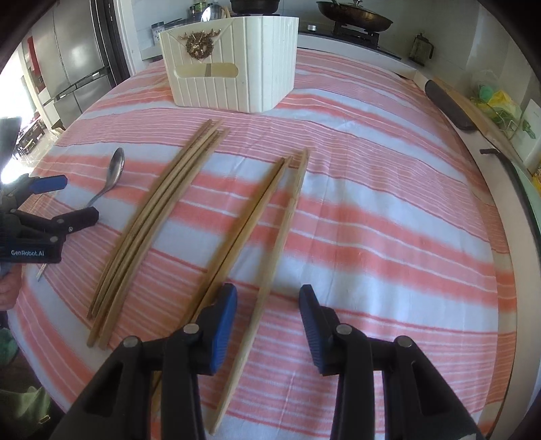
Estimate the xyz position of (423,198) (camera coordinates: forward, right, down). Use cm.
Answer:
(16.4, 15.8, -3.6)

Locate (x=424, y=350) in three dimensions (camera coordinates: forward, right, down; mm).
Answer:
(100, 114, 85)

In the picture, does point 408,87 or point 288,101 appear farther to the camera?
point 408,87

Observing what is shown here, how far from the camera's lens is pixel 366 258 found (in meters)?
0.135

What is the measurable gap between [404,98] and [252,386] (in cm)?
51.7

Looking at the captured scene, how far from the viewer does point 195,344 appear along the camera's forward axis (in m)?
0.066

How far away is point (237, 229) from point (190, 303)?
0.196 ft

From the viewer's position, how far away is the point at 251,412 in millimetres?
87

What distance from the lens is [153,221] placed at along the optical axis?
0.148 meters

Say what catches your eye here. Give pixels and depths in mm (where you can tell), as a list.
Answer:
- pan (355,15)
- fridge (74,57)
- single chopstick (274,257): 136 mm
- dark board (446,105)

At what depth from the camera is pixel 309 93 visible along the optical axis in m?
0.253

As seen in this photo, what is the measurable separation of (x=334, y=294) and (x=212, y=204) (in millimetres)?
110

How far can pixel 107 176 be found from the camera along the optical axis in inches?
6.80

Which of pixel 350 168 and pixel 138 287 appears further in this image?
pixel 350 168

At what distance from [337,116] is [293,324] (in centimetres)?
24.1

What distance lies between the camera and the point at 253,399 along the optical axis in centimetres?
9.2

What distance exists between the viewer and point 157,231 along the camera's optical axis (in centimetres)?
14.3

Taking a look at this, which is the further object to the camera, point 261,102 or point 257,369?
point 261,102
